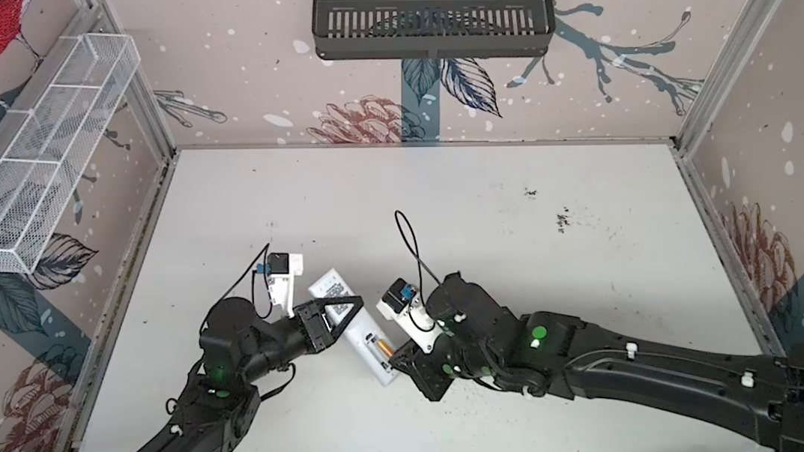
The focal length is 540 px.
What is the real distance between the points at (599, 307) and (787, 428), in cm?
56.9
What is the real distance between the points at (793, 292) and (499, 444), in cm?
57.3
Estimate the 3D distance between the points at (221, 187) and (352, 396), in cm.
55.2
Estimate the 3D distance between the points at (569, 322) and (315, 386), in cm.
48.8
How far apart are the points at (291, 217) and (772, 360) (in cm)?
85.2
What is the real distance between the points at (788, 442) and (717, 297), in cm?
65.4
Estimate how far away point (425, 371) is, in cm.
67.7
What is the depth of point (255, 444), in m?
0.840
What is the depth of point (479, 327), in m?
0.593
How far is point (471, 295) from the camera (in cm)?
59.1
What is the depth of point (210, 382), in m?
0.680
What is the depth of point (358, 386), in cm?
88.8
